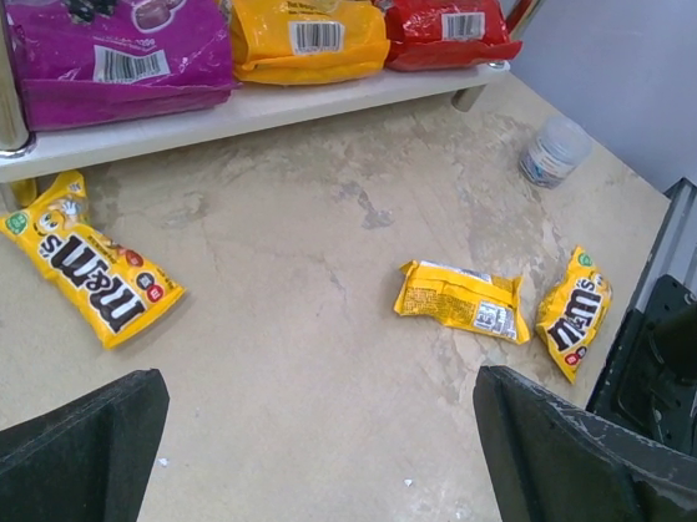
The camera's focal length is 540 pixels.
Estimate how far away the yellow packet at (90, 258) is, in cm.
36.1
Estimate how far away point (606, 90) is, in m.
0.682
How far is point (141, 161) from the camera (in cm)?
43.0
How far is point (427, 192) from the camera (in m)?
0.526
